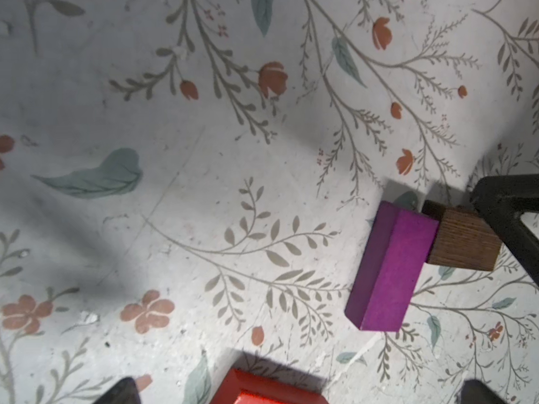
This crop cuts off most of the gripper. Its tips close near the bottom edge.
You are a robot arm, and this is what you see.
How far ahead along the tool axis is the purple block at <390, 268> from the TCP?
6.3 cm
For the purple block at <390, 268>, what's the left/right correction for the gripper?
4.2 cm right
